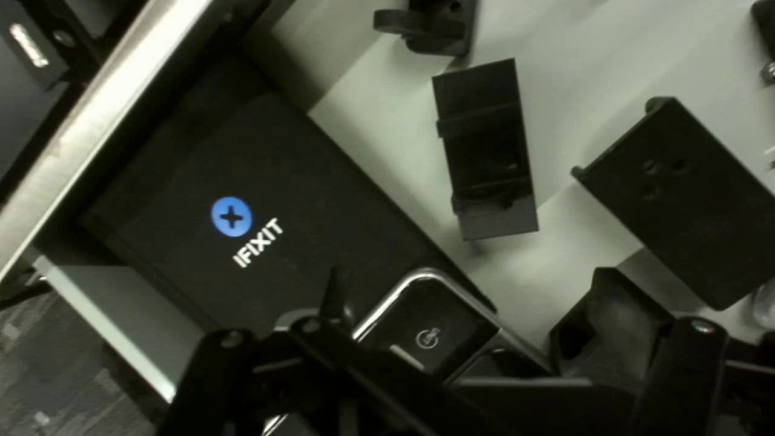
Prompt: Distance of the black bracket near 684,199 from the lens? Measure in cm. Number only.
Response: 17.2

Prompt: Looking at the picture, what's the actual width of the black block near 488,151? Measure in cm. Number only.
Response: 3.4

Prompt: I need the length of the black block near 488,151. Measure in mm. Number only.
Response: 75

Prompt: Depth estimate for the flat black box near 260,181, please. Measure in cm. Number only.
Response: 21.8

